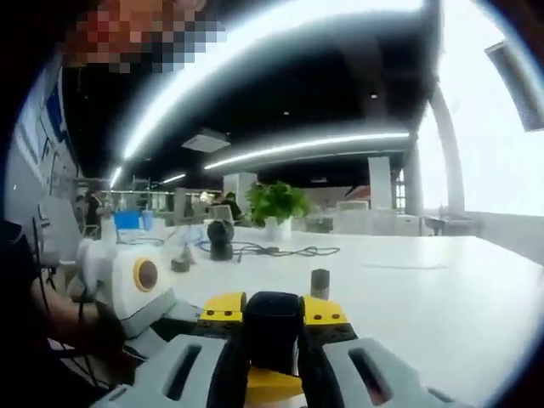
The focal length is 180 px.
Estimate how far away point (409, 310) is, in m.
0.22
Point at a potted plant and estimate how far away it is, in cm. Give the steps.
Position in the image: (276, 203)
Opposite edges: (260, 225), (290, 186)
Apparent size = sqrt((290 - 260)^2 + (225 - 186)^2) = 49 px
True size: about 26.2 cm
Depth = focal length * true size / apparent size = 180 * 26.2 / 49 = 96.2 cm
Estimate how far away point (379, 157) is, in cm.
464.6
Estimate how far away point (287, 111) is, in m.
2.88
